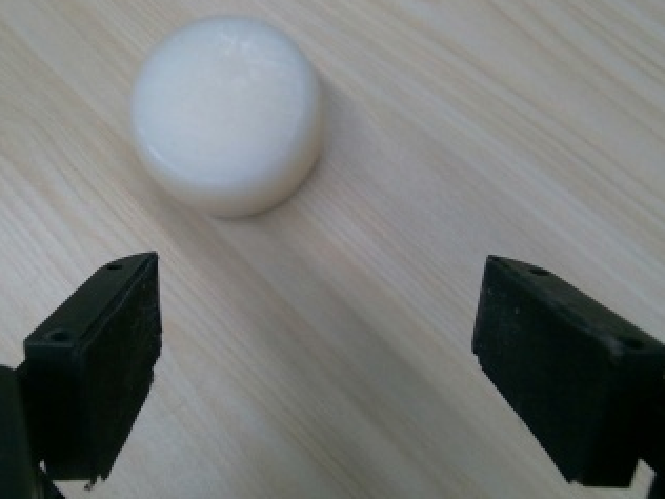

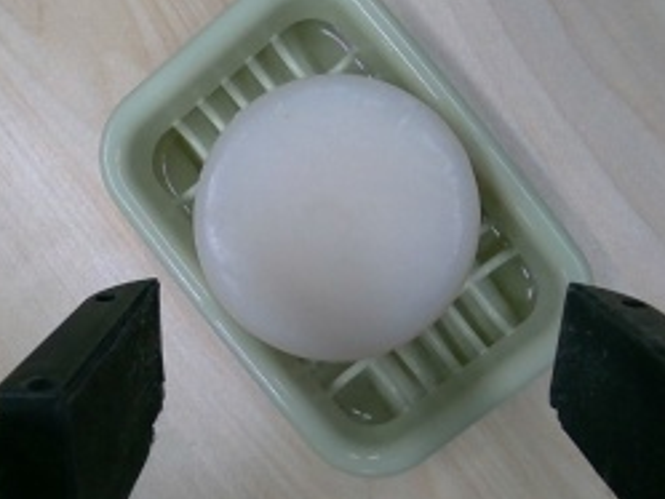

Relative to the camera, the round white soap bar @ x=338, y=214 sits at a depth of 124 mm.
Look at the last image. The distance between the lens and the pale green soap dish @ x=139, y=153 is 148 mm.
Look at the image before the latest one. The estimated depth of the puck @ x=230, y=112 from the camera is 144 mm.
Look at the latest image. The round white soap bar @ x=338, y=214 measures 61 mm across.
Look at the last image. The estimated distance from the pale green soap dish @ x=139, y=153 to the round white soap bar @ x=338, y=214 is 58 mm.
